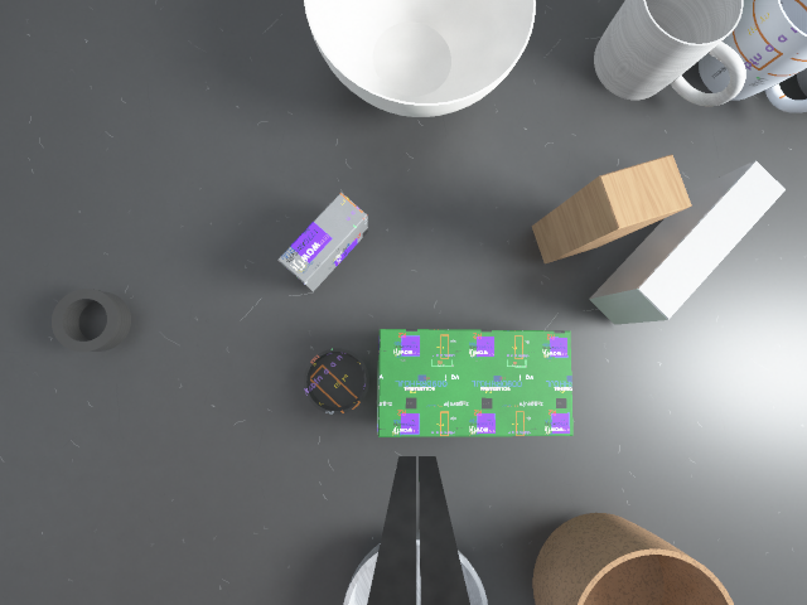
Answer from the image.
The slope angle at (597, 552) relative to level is 89°.
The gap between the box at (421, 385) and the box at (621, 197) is 5.9 cm.
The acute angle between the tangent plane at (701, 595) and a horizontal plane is 89°.
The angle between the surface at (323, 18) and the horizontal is 62°.
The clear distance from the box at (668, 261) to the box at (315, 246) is 19.5 cm.
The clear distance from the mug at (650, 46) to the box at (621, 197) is 10.8 cm.
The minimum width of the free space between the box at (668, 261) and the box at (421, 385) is 5.0 cm.
